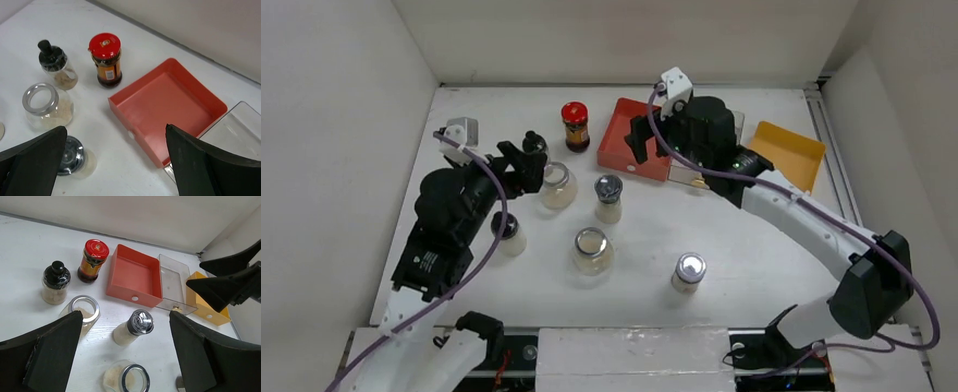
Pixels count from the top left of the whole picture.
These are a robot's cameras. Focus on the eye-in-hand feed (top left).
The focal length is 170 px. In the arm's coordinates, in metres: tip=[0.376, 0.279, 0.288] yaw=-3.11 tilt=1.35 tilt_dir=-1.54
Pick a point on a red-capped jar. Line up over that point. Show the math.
Red-capped jar: pixel (106, 59)
Spot straight below the gripper: (122, 169)
Gap right in the picture ≈ -0.027 m
Gap up in the picture ≈ 0.192 m
Picture right, in the arm's axes = (cos(yaw), sin(yaw)) = (cos(-3.11), sin(-3.11)) = (-1.000, -0.032)
Picture up, in the arm's axes = (-sin(yaw), cos(yaw)) = (0.032, -1.000)
Move = gap right × picture right + gap up × picture up = -0.027 × (-1.000, -0.032) + 0.192 × (0.032, -1.000) = (0.033, -0.191) m
New position = tip + move = (0.376, 0.279) + (0.033, -0.191) = (0.409, 0.088) m
Distance to move = √(0.033² + (-0.191)²) = 0.194 m
Lined up before moving (within 0.02 m)? 0.194 ≥ 0.02, so no
